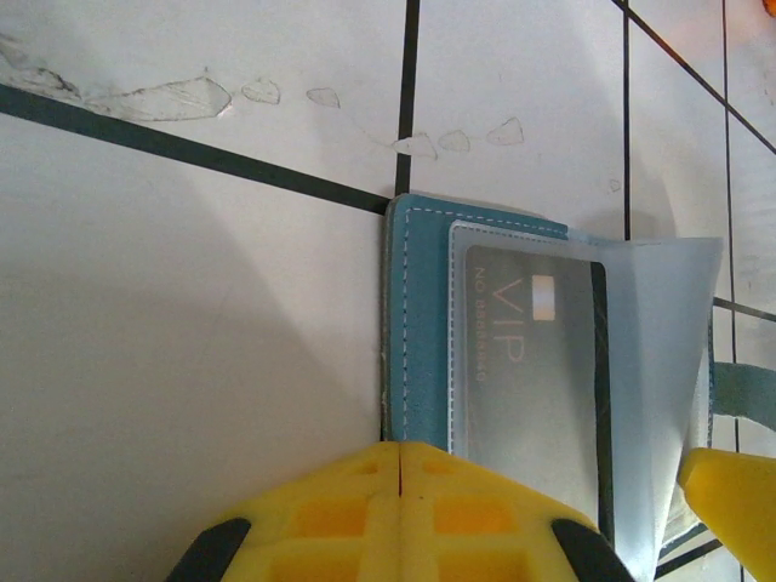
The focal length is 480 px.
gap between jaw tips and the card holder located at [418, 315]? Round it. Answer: It measures 3 cm.
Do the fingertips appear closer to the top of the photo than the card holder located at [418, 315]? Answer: No.
